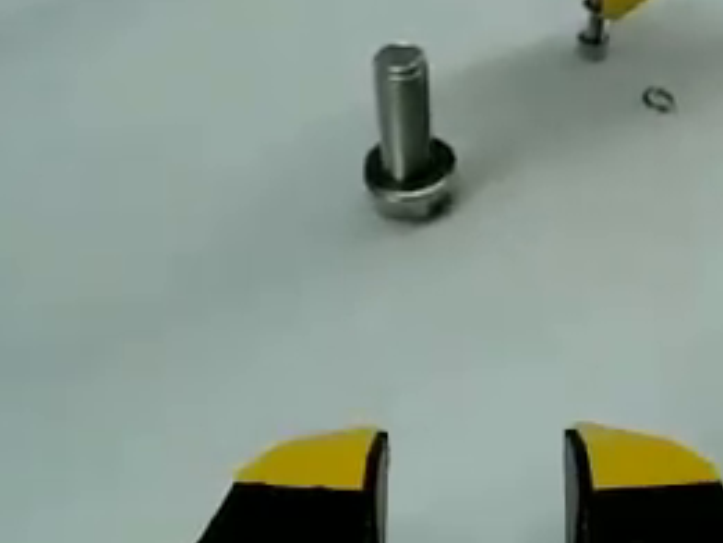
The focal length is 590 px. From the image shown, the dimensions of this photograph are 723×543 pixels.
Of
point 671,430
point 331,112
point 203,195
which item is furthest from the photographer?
point 331,112

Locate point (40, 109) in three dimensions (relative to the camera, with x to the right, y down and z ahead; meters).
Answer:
(-0.211, -0.092, 0.327)

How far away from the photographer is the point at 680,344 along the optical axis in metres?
0.184

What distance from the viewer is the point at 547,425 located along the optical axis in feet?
0.582

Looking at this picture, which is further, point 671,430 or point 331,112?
point 331,112

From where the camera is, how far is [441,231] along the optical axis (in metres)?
0.230

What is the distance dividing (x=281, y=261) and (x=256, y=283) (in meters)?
0.014

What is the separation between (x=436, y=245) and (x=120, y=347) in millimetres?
131

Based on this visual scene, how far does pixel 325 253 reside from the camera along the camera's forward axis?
0.231 metres

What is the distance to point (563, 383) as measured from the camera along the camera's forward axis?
18.4 centimetres

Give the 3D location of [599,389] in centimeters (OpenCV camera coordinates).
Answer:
(7.7, 4.1, 18.1)

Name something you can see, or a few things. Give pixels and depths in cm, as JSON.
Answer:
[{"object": "round white table", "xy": [101, 331], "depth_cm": 22.1}]

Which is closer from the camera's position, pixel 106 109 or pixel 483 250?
pixel 483 250

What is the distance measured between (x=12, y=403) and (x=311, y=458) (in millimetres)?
170

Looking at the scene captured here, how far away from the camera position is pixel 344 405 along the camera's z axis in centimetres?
19.2

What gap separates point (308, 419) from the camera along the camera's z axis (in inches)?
7.49

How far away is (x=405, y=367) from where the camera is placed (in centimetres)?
19.7

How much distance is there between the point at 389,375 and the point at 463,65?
7.17 inches
